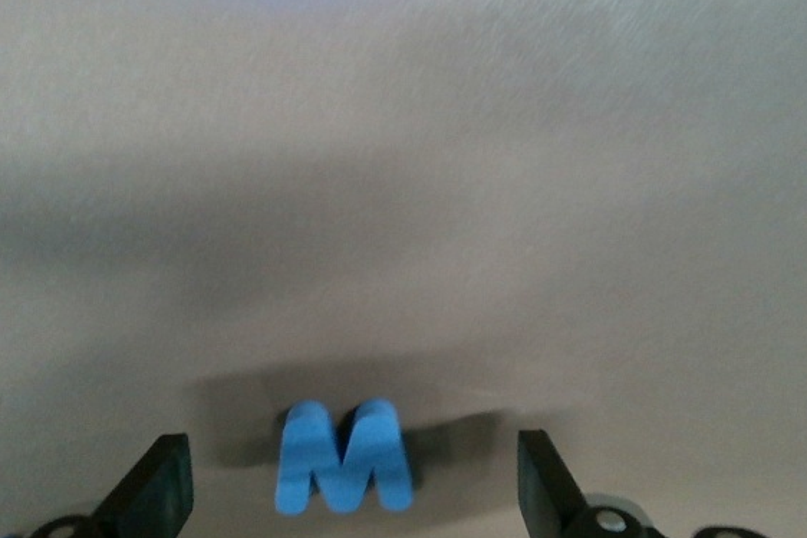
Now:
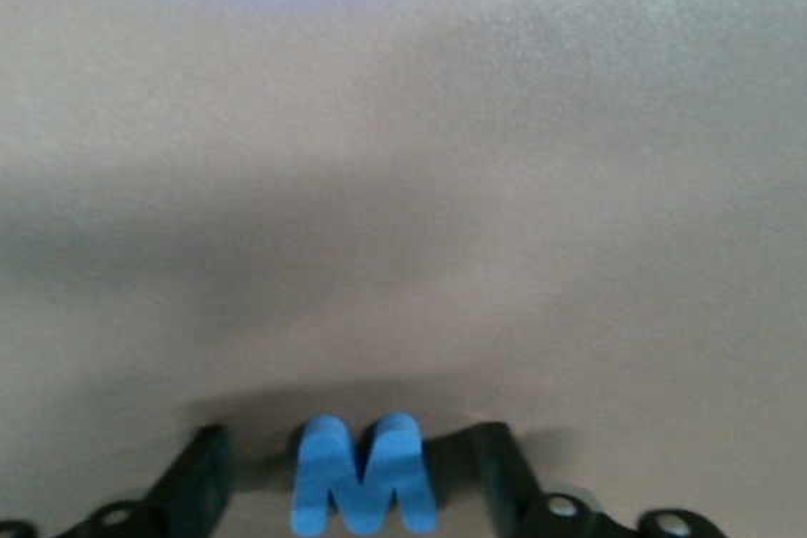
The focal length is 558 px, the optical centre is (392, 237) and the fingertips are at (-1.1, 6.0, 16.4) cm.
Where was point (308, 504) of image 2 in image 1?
[291, 483]
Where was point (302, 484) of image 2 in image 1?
[285, 465]
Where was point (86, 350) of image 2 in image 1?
[78, 338]
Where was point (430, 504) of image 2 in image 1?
[406, 483]
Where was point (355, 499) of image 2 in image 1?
[335, 480]
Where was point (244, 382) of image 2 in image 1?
[230, 365]
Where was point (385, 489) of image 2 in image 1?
[364, 471]
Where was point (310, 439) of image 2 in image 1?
[293, 423]
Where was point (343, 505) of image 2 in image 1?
[325, 485]
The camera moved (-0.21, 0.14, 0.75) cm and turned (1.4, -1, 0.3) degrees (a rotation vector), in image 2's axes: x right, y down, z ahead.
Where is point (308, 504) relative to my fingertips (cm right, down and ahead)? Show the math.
In image 1: (291, 483)
Lens distortion: small
Without the rotation = (291, 483) rotated by (-1.4, 1, -0.3) degrees = (301, 499)
Disparity in x = 301 - 308 = -7 px, too small to triangulate
Depth by eye: about 14.6 cm
Right of the camera = (x - centre x) * depth / focal length = (308 - 392) * 14.6 / 558 = -2.2 cm
Down from the camera = (y - centre y) * depth / focal length = (504 - 237) * 14.6 / 558 = 7.0 cm
Offset = (right, down, depth) - fingertips = (-2.2, 7.0, 14.6) - (-1.1, 6.0, 16.4) = (-1.1, 1.0, -1.8) cm
Would the fingertips close on that exact spot? yes
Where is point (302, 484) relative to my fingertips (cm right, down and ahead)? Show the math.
In image 1: (285, 465)
Lens distortion: small
Without the rotation = (285, 465) rotated by (-1.4, 1, -0.3) degrees = (295, 481)
Disparity in x = 295 - 302 = -7 px, too small to triangulate
Depth by eye: about 14.4 cm
Right of the camera = (x - centre x) * depth / focal length = (302 - 392) * 14.4 / 558 = -2.3 cm
Down from the camera = (y - centre y) * depth / focal length = (484 - 237) * 14.4 / 558 = 6.4 cm
Offset = (right, down, depth) - fingertips = (-2.3, 6.4, 14.4) - (-1.1, 6.0, 16.4) = (-1.2, 0.4, -2.0) cm
Would the fingertips close on that exact spot? yes
